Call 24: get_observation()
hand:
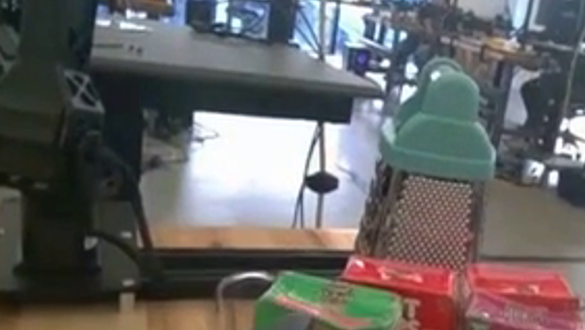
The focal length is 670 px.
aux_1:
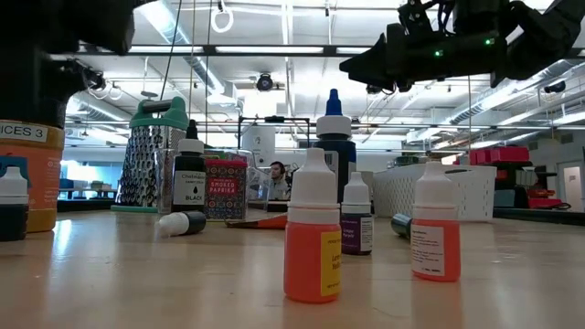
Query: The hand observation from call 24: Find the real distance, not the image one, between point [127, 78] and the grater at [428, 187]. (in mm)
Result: Approximately 628 mm
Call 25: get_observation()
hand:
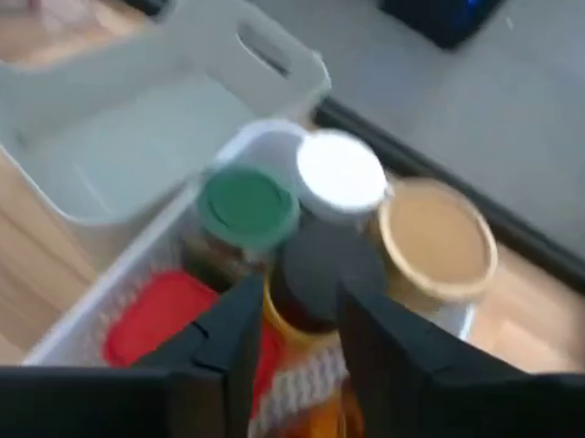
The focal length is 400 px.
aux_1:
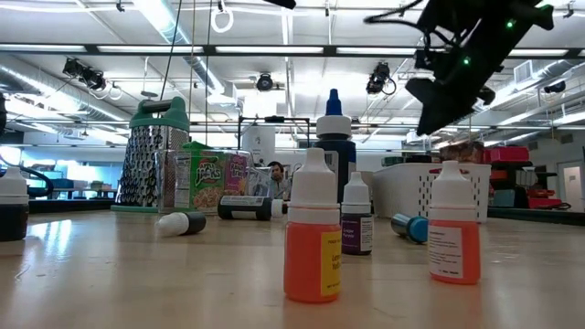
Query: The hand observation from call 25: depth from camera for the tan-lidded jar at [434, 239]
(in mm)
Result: Approximately 178 mm
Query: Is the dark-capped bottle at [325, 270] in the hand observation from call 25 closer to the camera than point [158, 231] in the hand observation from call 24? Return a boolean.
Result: True
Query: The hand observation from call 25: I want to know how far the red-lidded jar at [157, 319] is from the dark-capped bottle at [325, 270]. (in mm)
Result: Approximately 70 mm
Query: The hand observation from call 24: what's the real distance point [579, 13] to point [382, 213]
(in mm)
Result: Approximately 4334 mm
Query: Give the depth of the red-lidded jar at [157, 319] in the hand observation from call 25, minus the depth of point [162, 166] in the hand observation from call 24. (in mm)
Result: -3478 mm
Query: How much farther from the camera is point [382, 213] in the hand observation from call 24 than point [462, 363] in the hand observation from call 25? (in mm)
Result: 413 mm
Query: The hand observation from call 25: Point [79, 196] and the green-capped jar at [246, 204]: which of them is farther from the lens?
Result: Point [79, 196]
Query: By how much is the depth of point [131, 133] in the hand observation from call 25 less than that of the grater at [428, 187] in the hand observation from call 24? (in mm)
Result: 160 mm
